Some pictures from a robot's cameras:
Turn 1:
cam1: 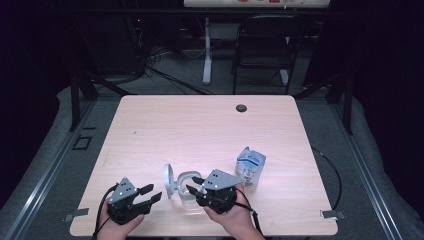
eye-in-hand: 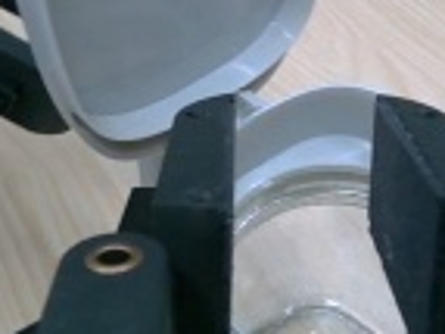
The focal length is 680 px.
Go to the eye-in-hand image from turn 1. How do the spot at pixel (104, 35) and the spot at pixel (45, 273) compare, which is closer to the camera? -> When the spot at pixel (104, 35) and the spot at pixel (45, 273) are compared by distance to the camera, the closer is the spot at pixel (104, 35).
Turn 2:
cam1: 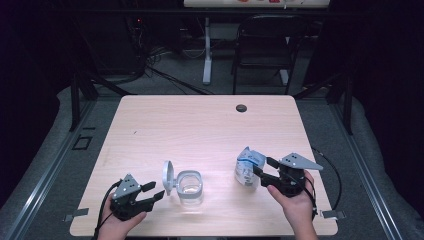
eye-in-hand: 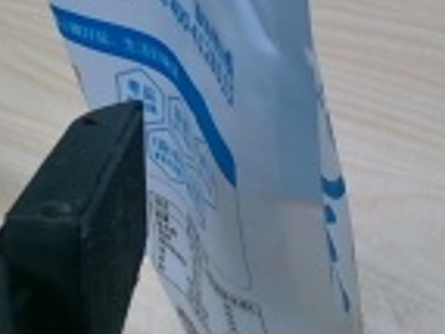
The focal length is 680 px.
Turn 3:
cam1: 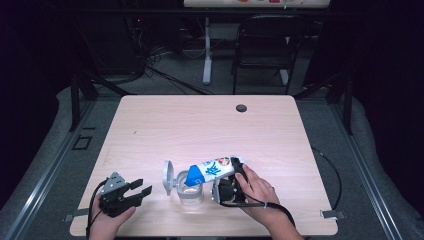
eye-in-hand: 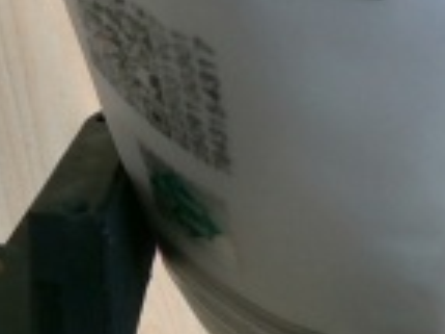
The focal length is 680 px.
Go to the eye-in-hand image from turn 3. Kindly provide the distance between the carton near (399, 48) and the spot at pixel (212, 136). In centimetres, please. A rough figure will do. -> Measured in 3D, the distance from the carton near (399, 48) to the spot at pixel (212, 136) is 2 centimeters.
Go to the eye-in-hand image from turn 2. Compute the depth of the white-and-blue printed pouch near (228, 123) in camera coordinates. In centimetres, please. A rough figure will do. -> Measured from the camera, the white-and-blue printed pouch near (228, 123) is 10 centimeters away.
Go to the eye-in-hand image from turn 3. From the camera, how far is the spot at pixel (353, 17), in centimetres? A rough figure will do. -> The depth of the spot at pixel (353, 17) is 5 centimeters.
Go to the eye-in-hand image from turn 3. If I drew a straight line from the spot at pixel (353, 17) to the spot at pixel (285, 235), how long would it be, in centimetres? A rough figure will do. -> The direct distance between the spot at pixel (353, 17) and the spot at pixel (285, 235) works out to 3 centimeters.
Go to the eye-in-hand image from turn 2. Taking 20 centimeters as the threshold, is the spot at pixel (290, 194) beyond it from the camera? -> no
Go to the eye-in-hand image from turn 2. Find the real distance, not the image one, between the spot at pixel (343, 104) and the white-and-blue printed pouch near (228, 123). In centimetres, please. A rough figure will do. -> The straight-line distance between the spot at pixel (343, 104) and the white-and-blue printed pouch near (228, 123) is 22 centimeters.
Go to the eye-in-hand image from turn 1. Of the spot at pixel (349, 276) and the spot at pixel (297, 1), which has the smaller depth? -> From the camera's viewpoint, the closer of the spot at pixel (349, 276) and the spot at pixel (297, 1) is the spot at pixel (297, 1).
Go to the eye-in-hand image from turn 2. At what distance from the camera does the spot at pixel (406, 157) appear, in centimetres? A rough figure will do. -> The spot at pixel (406, 157) has a depth from the camera of 29 centimeters.
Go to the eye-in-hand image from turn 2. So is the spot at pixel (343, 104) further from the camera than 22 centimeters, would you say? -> yes
